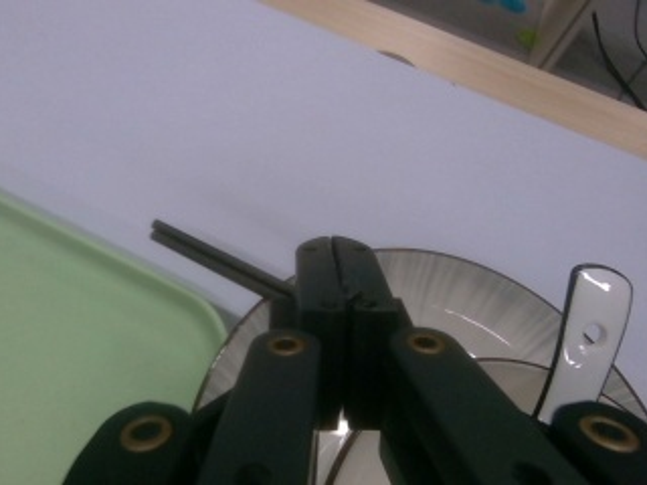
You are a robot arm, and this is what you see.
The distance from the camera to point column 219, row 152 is 24.4 cm.
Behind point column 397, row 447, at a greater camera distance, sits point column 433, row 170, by 19.7 cm.
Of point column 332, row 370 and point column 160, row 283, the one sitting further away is point column 160, row 283.
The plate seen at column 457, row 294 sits 19.7 cm from the camera.
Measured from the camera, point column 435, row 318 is 19.8 cm away.
